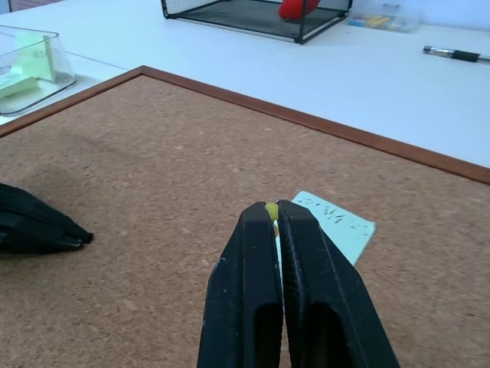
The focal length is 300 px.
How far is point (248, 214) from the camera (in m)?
0.085
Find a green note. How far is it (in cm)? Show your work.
Position in the image: (34, 61)
Edges: (33, 76), (37, 34)
Span in the image = sqrt((37 - 33)^2 + (76 - 34)^2) = 42 px
Actual span ≈ 4.9 cm
Distance = focal length * actual span / span in the image = 300 * 4.9 / 42 = 35.0 cm
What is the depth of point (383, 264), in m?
0.155
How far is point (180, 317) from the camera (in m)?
0.138
